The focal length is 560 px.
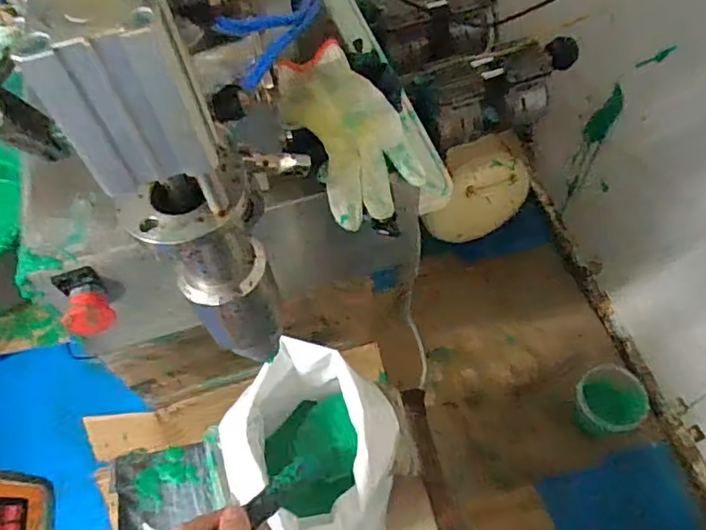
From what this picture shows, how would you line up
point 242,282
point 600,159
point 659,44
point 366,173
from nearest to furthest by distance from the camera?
point 242,282, point 366,173, point 659,44, point 600,159

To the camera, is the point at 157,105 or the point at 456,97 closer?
the point at 157,105

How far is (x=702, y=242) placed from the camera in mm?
1063

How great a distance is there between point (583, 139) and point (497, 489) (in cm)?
83.1

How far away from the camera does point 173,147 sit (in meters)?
0.182

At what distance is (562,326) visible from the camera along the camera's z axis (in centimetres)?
140.6

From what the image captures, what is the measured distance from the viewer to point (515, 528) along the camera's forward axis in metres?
1.134

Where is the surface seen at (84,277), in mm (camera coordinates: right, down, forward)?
(-219, 10, 453)

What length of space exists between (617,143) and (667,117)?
163 millimetres

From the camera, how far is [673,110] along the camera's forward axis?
41.27 inches

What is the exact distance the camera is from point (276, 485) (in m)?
0.457

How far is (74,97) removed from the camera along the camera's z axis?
158 millimetres

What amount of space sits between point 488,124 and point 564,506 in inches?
32.10

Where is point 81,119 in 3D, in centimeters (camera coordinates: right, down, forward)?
(-8.1, -4.3, 16.5)

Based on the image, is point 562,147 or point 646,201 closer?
point 646,201

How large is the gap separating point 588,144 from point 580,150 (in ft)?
0.126

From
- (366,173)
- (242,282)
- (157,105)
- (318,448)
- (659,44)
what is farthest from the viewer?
(659,44)

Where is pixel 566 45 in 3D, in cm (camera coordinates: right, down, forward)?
(42.4, -43.5, 110.4)

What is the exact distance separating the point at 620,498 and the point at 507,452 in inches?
9.33

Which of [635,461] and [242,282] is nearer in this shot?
[242,282]

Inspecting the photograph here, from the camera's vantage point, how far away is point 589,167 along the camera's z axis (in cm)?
134.3

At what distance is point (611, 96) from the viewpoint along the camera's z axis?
3.969 feet

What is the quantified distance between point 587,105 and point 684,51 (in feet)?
1.028
